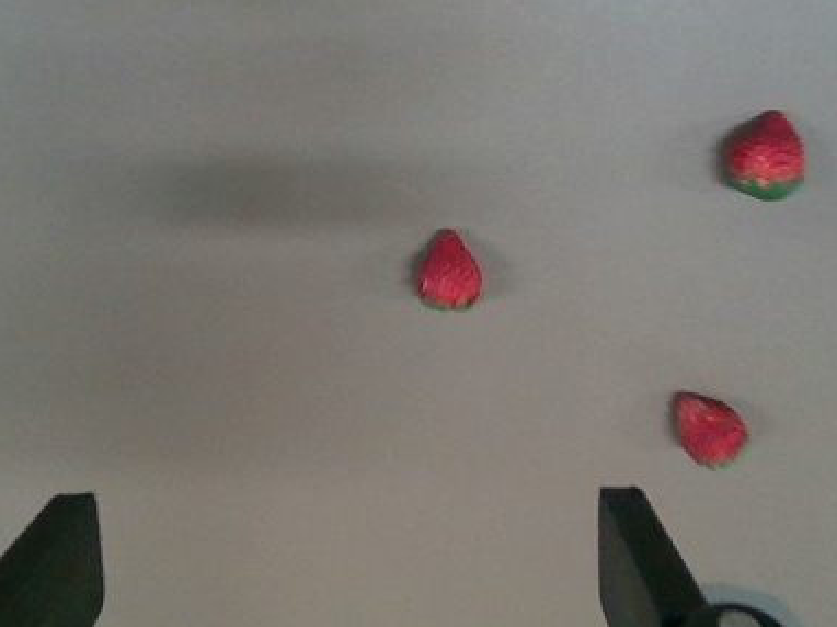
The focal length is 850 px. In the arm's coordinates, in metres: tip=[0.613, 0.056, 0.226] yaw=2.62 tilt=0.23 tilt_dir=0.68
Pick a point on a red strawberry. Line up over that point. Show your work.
Red strawberry: at (711, 426)
Going straight down, the gripper lands at: (419, 160)
Offset right in the picture: about 0.139 m
Offset up in the picture: about -0.127 m
Picture right, in the arm's axes = (cos(yaw), sin(yaw)) = (cos(2.62), sin(2.62)) = (-0.867, 0.498)
Picture up, in the arm's axes = (-sin(yaw), cos(yaw)) = (-0.498, -0.867)
Move = offset right * picture right + offset up * picture up = 0.139 * (-0.867, 0.498) + (-0.127) * (-0.498, -0.867) = (-0.057, 0.179) m
Target = tip + move = (0.613, 0.056) + (-0.057, 0.179) = (0.556, 0.235) m
Distance to move = sqrt((-0.057)^2 + 0.179^2) = 0.188 m
Already lined up (within 0.02 m)? 0.188 >= 0.02, so no
